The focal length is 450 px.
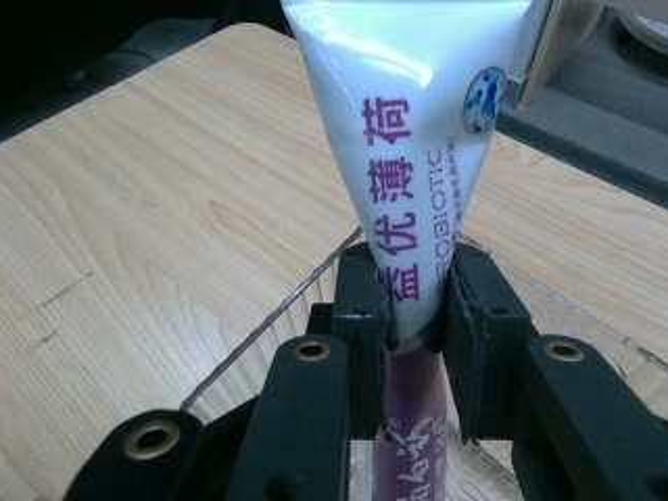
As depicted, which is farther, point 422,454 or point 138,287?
point 138,287

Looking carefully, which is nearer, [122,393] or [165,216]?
[122,393]

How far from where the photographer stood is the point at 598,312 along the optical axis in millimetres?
241

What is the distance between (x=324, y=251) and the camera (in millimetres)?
273

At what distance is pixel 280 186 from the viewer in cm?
30.6

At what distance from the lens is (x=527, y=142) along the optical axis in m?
1.214

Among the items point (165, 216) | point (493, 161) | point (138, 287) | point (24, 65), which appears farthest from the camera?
point (24, 65)

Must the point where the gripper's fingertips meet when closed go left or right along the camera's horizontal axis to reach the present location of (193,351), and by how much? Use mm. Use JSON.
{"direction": "left", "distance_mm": 89}

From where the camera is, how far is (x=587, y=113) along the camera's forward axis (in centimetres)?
127.7

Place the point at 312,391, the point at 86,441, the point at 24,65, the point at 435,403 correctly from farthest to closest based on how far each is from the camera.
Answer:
the point at 24,65 → the point at 86,441 → the point at 435,403 → the point at 312,391

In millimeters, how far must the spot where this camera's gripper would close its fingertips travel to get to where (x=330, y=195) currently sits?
196

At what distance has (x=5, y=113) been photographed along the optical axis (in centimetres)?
130.6

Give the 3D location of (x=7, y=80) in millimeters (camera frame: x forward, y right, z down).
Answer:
(1265, -862, -451)

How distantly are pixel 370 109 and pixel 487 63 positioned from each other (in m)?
0.021

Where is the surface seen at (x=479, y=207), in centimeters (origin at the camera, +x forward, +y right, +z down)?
(29.0, 9.5, -2.8)

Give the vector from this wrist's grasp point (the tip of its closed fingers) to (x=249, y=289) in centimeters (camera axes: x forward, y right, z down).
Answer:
(14.8, -6.5, 1.3)

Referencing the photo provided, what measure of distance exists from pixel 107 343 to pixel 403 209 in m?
0.213

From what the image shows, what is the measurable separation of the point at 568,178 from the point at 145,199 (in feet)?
0.939

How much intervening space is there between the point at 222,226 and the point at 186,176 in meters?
0.054

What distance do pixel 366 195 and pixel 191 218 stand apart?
9.09 inches

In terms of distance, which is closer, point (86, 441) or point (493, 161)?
point (86, 441)

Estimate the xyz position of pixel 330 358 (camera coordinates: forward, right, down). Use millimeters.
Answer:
(69, 0, 16)

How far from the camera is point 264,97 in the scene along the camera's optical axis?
1.207 feet

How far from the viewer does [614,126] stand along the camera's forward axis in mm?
1239

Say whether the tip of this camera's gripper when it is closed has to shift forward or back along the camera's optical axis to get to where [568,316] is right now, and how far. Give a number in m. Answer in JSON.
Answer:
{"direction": "forward", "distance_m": 0.129}

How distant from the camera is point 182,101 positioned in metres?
0.366

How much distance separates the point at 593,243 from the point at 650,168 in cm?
112.1
